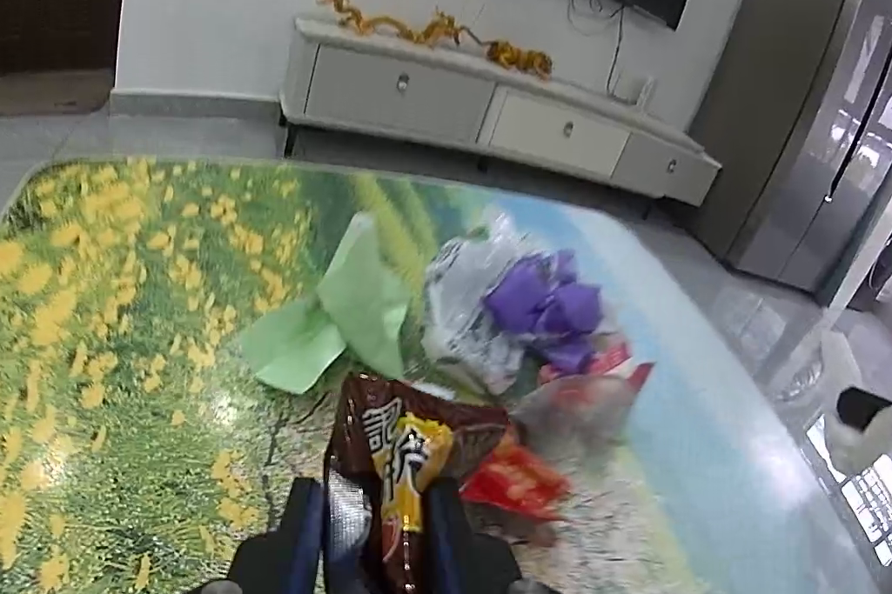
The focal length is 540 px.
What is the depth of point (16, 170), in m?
1.223
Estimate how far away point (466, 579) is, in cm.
8.2
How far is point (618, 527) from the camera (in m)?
0.238
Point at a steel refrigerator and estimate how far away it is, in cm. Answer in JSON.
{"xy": [810, 181], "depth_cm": 162.8}
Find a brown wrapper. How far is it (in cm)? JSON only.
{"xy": [399, 436], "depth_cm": 12.0}
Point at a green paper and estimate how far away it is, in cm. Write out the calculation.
Pixel: (288, 345)
Endpoints: (254, 374), (331, 320)
Size in pixels = √((331 − 254)² + (374 − 320)²) = 94 px
Physical size ≈ 4.6 cm
Distance = focal length × physical size / size in pixels = 540 × 4.6 / 94 = 26.4 cm
